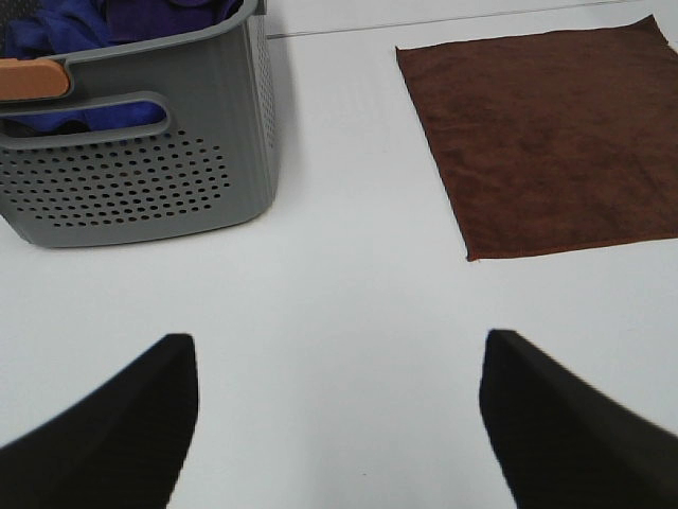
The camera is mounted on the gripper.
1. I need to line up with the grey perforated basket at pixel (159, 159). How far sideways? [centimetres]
left: 12.8 cm
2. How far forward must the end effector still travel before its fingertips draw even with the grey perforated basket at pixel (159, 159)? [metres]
0.285 m
